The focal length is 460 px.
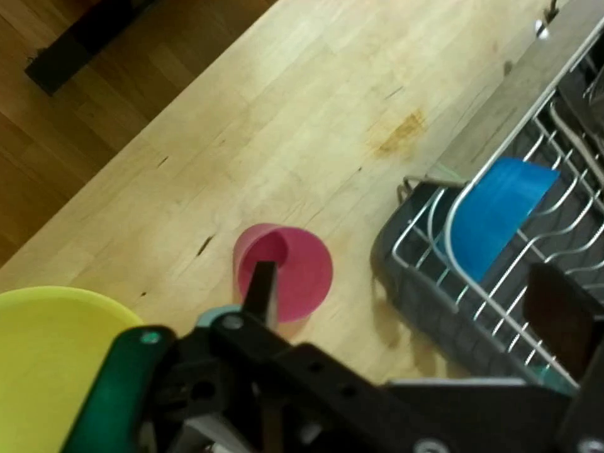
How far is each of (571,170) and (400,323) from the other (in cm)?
24.0

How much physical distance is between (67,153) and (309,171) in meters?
0.987

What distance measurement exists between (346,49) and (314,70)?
0.123 feet

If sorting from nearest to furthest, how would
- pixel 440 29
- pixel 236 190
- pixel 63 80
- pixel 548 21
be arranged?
pixel 236 190, pixel 440 29, pixel 548 21, pixel 63 80

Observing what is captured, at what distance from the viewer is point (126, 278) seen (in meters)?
0.405

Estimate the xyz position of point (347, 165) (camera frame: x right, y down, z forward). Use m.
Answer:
(0.045, -0.059, 0.448)

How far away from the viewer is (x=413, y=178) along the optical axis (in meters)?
0.430

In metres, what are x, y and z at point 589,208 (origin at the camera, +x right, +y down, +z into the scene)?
(0.310, -0.019, 0.490)

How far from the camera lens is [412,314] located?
47.5cm

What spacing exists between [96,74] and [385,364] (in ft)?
3.498

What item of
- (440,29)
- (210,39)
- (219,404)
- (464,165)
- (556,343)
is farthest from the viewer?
(210,39)

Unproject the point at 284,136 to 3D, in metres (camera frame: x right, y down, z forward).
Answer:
(-0.016, -0.083, 0.425)

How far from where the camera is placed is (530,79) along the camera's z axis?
1.262 ft

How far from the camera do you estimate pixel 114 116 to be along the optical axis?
1215 mm

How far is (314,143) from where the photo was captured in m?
0.435

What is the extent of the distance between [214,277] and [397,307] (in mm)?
187

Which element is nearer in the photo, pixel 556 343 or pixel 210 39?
pixel 556 343

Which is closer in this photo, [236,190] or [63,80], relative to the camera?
[236,190]

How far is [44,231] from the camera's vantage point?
38.0cm

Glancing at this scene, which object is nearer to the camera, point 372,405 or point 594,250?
point 372,405

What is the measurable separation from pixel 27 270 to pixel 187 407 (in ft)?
1.089

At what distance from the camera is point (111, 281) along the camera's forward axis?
402mm

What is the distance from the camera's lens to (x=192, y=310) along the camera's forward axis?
1.401 ft
